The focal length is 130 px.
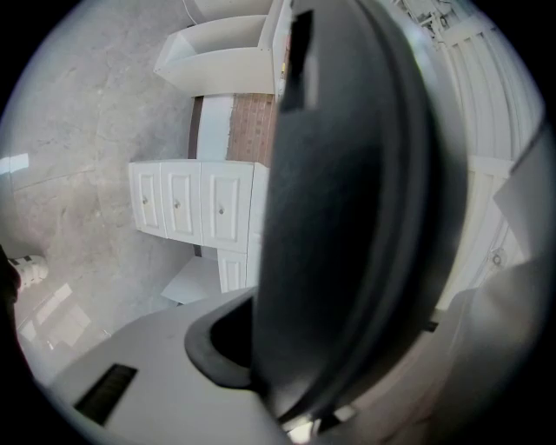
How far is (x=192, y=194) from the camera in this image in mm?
488

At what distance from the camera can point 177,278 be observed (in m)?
1.012

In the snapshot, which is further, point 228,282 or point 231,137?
point 231,137

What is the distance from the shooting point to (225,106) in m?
0.835

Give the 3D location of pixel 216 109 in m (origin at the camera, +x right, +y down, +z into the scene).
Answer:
(-0.510, -0.943, 0.843)

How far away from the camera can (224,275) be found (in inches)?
24.84

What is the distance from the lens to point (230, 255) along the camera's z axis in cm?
58.3

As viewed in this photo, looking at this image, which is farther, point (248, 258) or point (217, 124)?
point (217, 124)

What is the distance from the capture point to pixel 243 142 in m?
0.955

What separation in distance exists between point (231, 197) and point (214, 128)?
0.884 meters

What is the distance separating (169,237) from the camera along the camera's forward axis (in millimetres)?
573

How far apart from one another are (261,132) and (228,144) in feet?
0.951

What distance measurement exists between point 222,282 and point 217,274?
0.598 metres

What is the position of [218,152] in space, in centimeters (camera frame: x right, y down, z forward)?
(-50.1, -58.4, 98.5)

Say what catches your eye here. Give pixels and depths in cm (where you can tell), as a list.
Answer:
- desk drawers (187, 203): 50.4 cm
- keyboard (347, 200)

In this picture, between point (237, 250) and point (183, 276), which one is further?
point (183, 276)

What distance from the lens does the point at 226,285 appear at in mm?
658

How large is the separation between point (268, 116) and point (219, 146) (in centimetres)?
47.0
